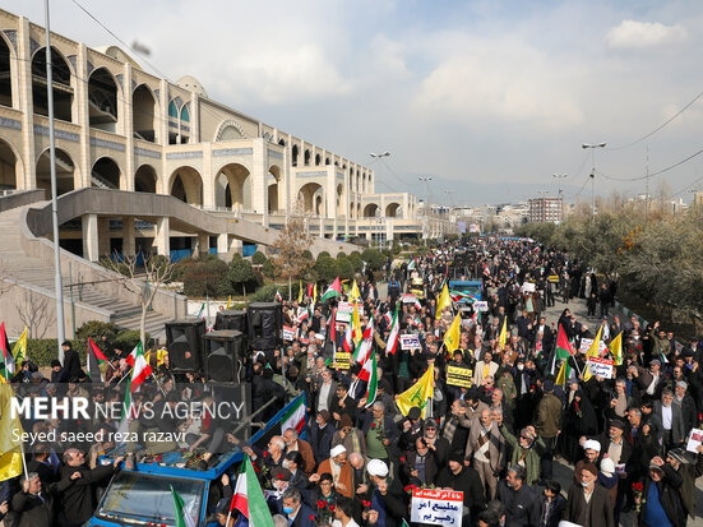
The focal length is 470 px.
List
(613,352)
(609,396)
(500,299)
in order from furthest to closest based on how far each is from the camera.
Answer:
(500,299) > (613,352) > (609,396)

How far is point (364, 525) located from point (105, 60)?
1640 inches

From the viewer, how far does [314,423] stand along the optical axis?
6.92 meters

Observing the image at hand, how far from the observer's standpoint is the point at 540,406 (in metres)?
6.98

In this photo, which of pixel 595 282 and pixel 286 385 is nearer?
pixel 286 385

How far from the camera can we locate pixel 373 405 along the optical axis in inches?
268

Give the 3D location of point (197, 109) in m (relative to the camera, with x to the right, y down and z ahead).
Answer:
(-15.42, -15.44, 47.91)

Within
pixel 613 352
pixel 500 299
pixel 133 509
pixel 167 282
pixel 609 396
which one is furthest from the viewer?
pixel 167 282

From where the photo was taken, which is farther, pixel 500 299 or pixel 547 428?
pixel 500 299

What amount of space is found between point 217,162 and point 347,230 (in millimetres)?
20557

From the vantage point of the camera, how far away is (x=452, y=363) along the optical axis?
8.53 meters

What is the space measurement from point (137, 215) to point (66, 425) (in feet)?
77.6

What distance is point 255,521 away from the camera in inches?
157

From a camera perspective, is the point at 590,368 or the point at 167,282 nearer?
the point at 590,368

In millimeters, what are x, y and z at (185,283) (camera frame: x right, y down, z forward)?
(-8694, 1070, 25155)

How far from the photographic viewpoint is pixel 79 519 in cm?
506

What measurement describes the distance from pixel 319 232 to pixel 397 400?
45.0 metres

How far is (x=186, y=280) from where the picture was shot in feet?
82.4

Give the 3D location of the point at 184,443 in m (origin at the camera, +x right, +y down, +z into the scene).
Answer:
(-1.92, 2.07, 5.51)

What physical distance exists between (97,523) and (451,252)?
138ft

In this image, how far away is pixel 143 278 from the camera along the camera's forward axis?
2381 cm

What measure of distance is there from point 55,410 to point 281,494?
3.48 metres

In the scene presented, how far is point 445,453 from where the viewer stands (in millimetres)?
5617
